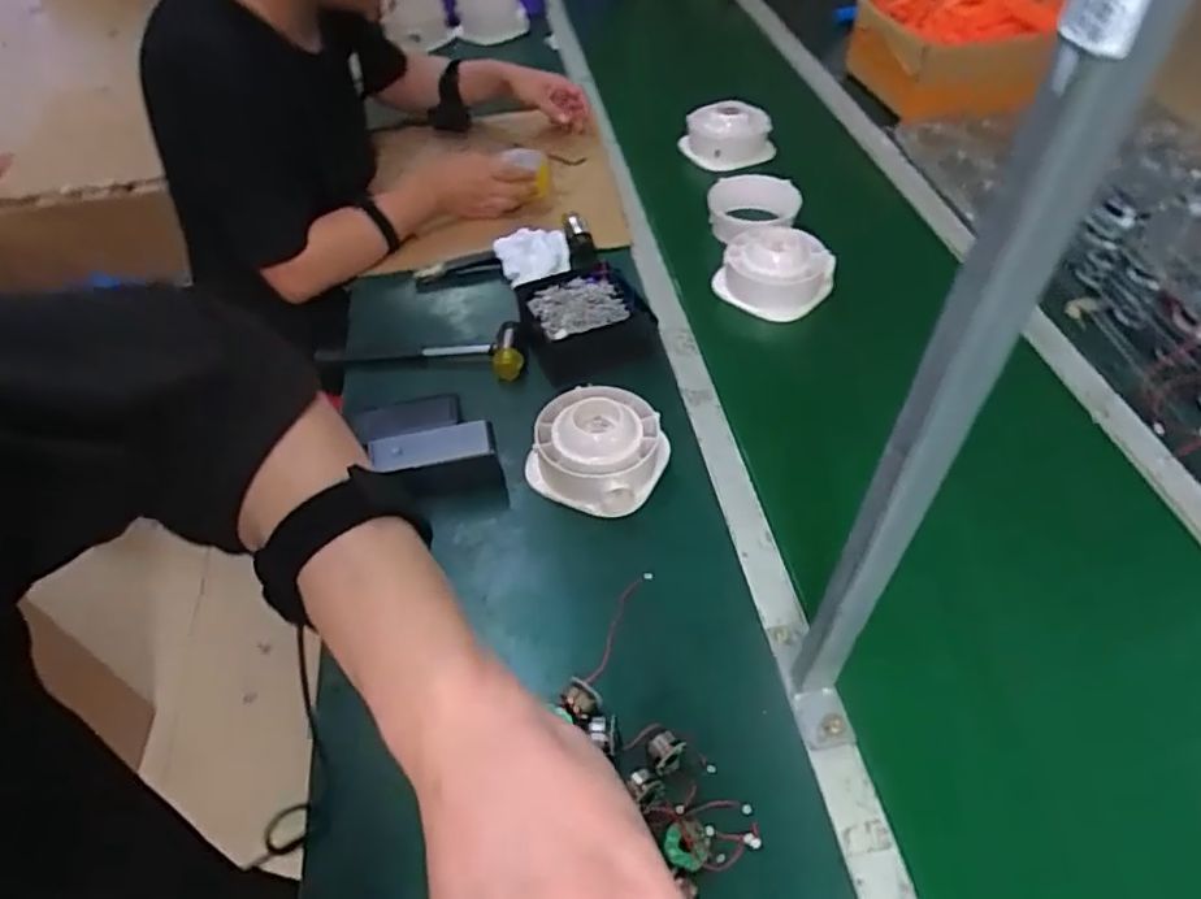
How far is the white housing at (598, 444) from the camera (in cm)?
80.3
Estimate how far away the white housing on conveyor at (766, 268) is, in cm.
99.7
